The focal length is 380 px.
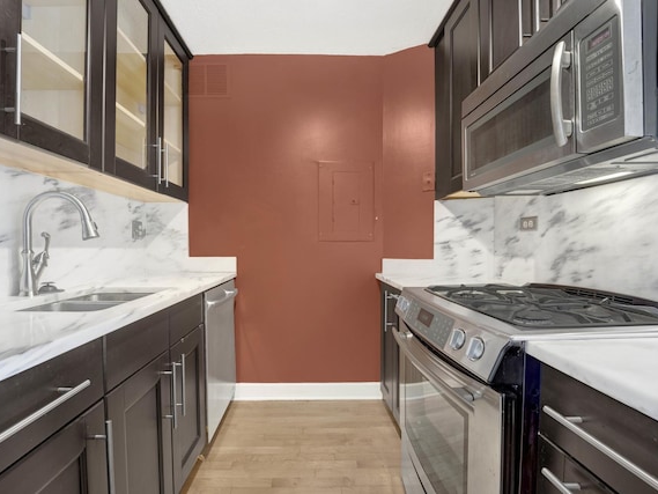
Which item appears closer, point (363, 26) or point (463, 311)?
point (463, 311)

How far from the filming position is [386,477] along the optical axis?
1797 mm

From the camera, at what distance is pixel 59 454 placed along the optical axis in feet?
2.64

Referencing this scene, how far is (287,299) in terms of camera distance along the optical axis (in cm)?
266

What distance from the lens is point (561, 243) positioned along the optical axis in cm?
174

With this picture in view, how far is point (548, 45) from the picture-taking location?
107 centimetres

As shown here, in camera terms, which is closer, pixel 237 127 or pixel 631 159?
pixel 631 159

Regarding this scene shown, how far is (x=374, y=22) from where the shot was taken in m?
2.24

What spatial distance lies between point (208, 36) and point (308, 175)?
1.04 m

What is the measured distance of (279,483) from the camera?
177cm

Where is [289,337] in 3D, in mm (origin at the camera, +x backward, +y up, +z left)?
(-2667, -624, 270)

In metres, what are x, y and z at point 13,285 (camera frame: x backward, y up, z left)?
(-1.46, -0.14, 1.18)

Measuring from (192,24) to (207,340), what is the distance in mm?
1801

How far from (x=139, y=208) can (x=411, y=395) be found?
81.1 inches

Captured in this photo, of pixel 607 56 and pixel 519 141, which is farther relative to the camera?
pixel 519 141

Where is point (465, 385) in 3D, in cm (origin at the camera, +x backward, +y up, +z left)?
(-99, -36, -35)

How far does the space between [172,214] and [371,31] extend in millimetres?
1747

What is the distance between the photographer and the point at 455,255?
2.49 metres

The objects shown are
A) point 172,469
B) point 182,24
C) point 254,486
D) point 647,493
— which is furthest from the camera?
point 182,24

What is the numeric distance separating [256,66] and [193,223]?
3.79 ft

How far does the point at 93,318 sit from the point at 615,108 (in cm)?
134

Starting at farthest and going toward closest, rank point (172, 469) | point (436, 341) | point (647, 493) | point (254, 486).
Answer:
point (254, 486) → point (172, 469) → point (436, 341) → point (647, 493)

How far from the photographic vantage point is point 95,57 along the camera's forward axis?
54.3 inches
